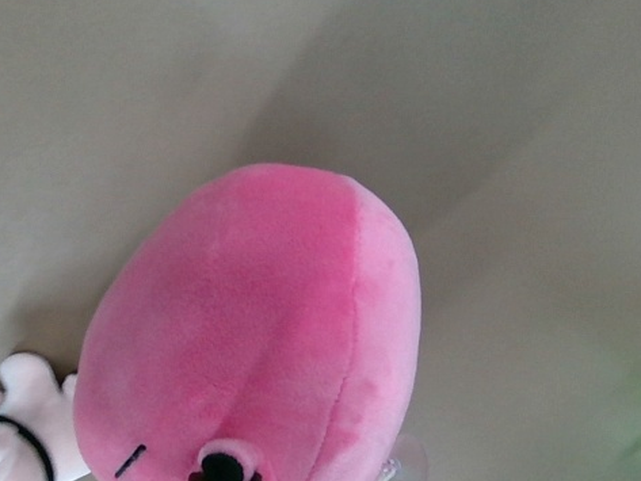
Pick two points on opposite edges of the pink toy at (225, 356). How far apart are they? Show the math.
Real size ≈ 12.5 cm
Edge pixels: (79, 380), (417, 326)
Size in pixels = √((417 - 79)² + (380 - 326)²) = 342 px
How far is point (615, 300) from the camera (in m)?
0.44
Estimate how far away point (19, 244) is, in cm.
40.6
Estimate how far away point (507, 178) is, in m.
0.38
